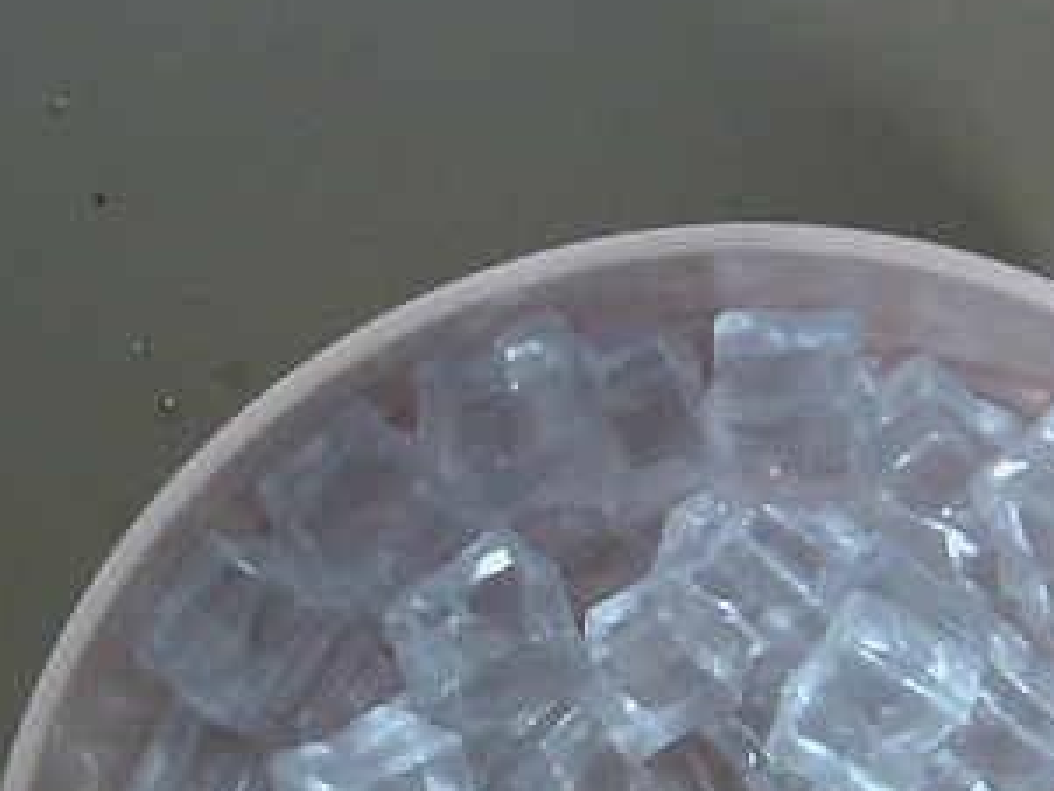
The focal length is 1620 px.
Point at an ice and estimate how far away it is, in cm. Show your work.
Location: (884, 691)
Edge pixels: (824, 788), (926, 620)
Size in the image = sqrt((926 - 824)**2 + (788 - 620)**2) = 197 px
Actual size ~ 2.9 cm
Depth = focal length * actual size / size in the image = 1620 * 2.9 / 197 = 23.8 cm
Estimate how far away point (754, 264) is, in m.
0.207
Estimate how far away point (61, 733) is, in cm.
21.4
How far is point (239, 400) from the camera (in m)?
0.302
